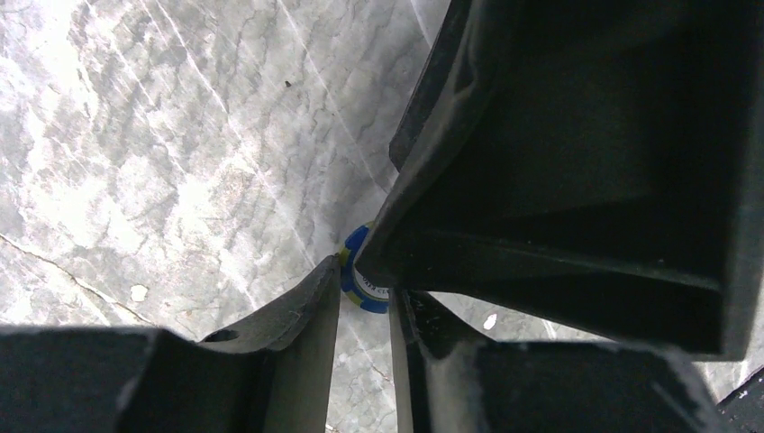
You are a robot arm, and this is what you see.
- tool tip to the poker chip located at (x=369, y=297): 17 mm
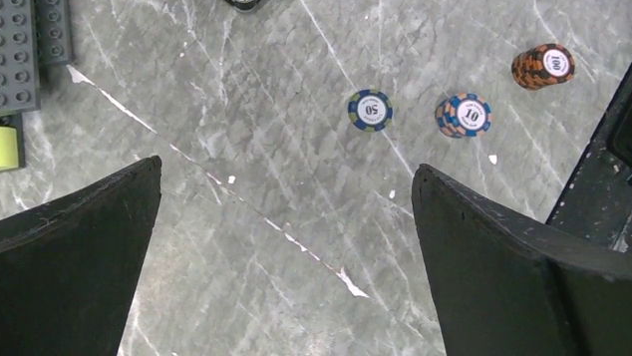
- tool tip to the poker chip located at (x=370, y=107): 257 mm
